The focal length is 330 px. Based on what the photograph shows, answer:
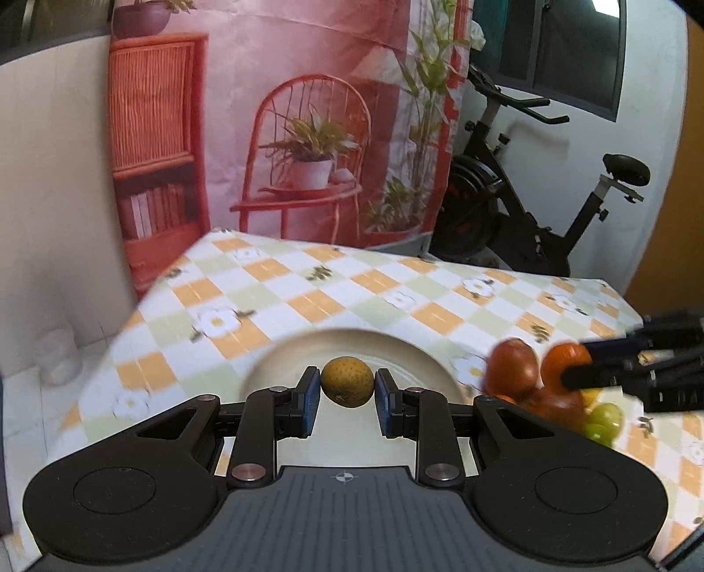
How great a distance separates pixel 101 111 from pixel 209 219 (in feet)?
1.547

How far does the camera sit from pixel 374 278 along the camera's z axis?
0.489 m

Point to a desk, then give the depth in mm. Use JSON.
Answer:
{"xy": [352, 286], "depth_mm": 462}

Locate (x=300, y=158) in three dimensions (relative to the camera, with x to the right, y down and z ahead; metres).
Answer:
(-0.120, -0.379, 0.832)

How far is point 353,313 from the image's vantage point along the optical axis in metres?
0.407

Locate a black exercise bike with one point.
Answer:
(540, 246)

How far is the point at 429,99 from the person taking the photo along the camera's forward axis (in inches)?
40.32

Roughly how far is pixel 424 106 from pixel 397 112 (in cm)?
15.0

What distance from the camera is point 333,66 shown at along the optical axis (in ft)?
2.389

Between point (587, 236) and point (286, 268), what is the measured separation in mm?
1456

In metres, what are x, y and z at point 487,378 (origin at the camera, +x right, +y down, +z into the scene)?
(0.145, 0.082, 0.307)

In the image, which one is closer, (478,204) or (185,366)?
(185,366)

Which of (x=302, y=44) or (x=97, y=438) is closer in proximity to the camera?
(x=97, y=438)

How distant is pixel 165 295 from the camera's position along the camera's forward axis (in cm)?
39.0

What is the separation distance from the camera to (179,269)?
1.464 ft

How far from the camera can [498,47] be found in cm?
133.1

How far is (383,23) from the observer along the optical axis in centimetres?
72.6

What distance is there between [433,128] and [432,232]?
0.502 m

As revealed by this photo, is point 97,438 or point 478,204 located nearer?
point 97,438
